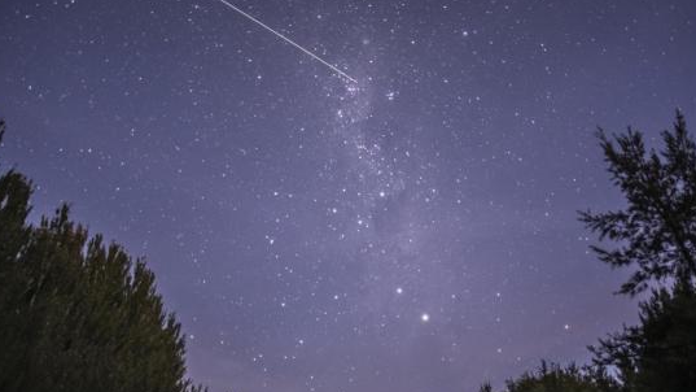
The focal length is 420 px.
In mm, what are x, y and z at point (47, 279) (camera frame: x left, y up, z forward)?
(6042, -1689, 8502)

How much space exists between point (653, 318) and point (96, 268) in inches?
691

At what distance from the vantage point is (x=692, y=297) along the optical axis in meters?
10.00

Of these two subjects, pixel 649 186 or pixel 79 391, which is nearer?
pixel 79 391

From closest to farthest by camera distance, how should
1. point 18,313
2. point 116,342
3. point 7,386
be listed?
point 7,386 < point 18,313 < point 116,342

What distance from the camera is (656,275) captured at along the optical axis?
1621cm

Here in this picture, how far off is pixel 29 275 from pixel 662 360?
512 inches

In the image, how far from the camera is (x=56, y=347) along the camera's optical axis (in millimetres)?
4411

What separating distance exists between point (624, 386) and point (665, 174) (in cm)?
908

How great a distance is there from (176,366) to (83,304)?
239 inches

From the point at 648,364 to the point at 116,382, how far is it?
12711 mm

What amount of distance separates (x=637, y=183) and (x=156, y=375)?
18563 mm

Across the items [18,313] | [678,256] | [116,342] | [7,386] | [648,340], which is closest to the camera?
[7,386]

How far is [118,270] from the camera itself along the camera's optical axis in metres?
13.6

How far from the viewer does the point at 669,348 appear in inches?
379

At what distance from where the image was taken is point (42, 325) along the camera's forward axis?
3908 mm

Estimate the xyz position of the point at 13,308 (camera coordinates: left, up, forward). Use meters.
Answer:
(3.18, -1.07, 4.02)

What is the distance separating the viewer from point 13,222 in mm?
7247

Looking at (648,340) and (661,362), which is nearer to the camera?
(661,362)

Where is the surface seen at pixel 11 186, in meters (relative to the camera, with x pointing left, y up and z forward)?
(6.37, 0.18, 8.06)

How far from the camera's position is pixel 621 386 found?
11900 millimetres

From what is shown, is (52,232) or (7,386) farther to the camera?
(52,232)

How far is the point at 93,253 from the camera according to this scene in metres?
13.0
